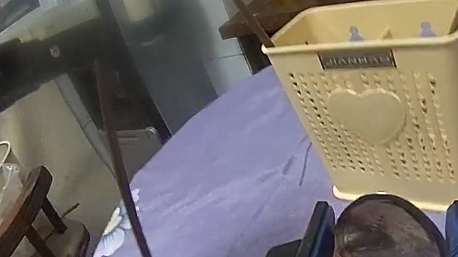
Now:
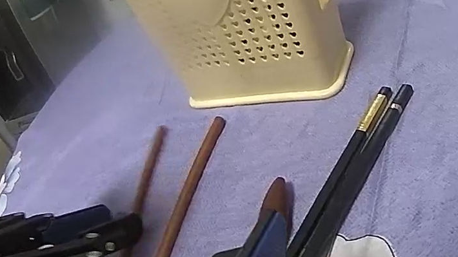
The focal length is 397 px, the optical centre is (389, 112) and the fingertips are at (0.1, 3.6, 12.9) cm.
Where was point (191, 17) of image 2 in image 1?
[357, 133]
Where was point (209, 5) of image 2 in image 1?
[379, 130]
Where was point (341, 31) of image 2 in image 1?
out of view
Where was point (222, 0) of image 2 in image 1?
[392, 129]
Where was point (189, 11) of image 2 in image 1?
[357, 129]
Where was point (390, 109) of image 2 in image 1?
out of view
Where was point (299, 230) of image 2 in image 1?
out of view
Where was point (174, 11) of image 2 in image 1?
[341, 125]
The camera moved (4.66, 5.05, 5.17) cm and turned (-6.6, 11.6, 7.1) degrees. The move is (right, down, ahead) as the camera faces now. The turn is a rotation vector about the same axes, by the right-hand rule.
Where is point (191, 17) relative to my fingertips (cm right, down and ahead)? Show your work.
Same point in image 1: (357, 133)
Lens distortion: too large to triangulate
Depth ≈ 22.7 cm
Right of the camera ≈ -12.8 cm
Down from the camera ≈ -6.1 cm
From the fingertips = (right, down, depth) − fingertips = (-12.8, -6.1, 22.7) − (0.1, 3.6, 12.9) = (-12.9, -9.7, 9.8) cm
Would the fingertips close on that exact spot? no
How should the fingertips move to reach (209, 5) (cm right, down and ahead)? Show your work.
Same point in image 1: (379, 130)
Lens distortion: too large to triangulate
Depth ≈ 21.8 cm
Right of the camera ≈ -11.0 cm
Down from the camera ≈ -6.5 cm
From the fingertips = (right, down, depth) − fingertips = (-11.0, -6.5, 21.8) − (0.1, 3.6, 12.9) = (-11.1, -10.1, 8.9) cm
Would the fingertips close on that exact spot? no
